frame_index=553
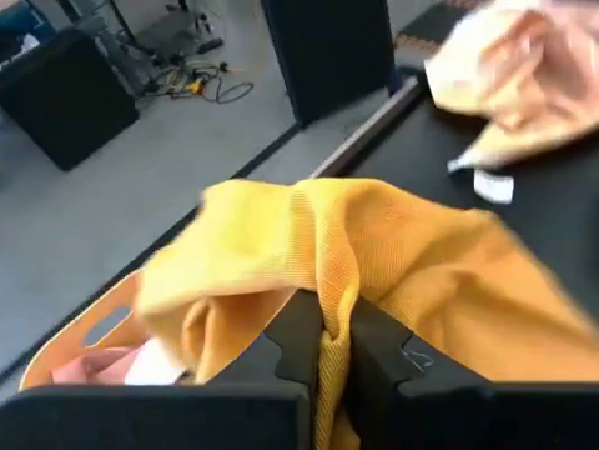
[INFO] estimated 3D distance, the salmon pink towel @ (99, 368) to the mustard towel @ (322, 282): 0.40 m
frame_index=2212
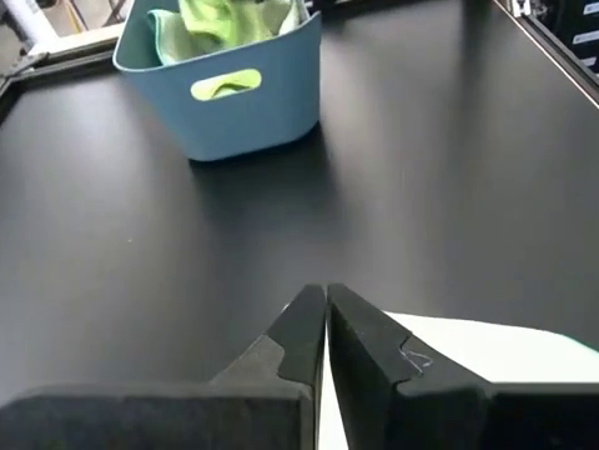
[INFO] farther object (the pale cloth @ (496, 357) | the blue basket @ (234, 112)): The blue basket
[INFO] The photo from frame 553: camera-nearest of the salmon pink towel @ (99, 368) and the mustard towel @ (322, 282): The mustard towel
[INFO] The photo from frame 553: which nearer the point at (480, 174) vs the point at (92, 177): The point at (480, 174)
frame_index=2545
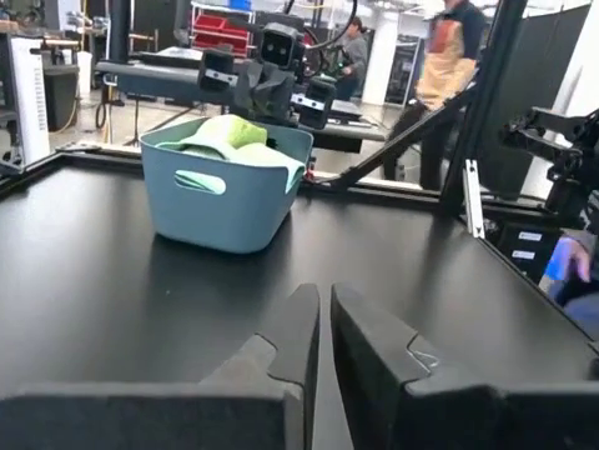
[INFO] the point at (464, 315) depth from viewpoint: 0.44 m
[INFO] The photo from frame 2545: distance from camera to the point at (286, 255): 0.51 m
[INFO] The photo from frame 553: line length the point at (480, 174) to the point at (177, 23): 3.31 m
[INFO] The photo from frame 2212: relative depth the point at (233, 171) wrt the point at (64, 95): -0.18 m
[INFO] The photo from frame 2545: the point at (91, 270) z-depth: 0.41 m
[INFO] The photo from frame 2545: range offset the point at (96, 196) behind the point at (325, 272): 0.10 m
